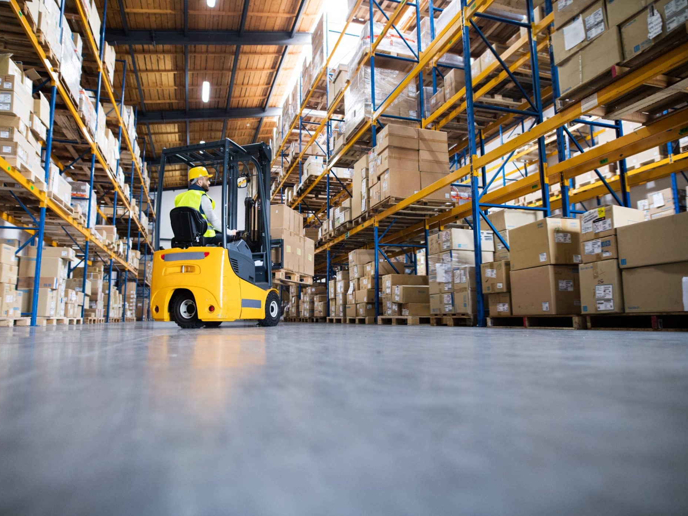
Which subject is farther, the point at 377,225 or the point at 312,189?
the point at 312,189

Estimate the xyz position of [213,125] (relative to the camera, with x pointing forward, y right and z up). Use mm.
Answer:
(17328, -5305, 5379)

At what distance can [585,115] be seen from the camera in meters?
4.65

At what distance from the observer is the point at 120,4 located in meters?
10.2

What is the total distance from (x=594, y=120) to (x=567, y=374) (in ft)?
34.3

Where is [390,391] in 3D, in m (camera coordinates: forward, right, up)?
(0.85, 0.09, -0.26)

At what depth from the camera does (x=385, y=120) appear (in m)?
8.47

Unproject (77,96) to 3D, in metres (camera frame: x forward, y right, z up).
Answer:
(6.90, -4.31, 2.61)

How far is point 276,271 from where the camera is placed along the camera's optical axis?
269 inches

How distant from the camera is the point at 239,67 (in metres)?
14.0

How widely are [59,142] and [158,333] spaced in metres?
6.55

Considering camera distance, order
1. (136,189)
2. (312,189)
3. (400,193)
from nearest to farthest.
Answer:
1. (400,193)
2. (312,189)
3. (136,189)

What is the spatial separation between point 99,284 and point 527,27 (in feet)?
33.5

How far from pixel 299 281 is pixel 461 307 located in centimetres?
299

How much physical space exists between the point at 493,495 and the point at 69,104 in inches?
322

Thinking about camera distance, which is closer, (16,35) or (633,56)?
(633,56)

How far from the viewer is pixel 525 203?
460 inches

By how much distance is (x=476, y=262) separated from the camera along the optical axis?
560 centimetres

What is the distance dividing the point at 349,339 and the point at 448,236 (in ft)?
13.4

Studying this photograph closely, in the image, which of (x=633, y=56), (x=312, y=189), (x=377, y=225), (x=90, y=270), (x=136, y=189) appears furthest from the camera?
(x=136, y=189)

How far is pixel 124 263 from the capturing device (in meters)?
12.3

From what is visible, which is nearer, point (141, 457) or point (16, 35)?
point (141, 457)

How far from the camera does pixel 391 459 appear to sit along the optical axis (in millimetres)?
467
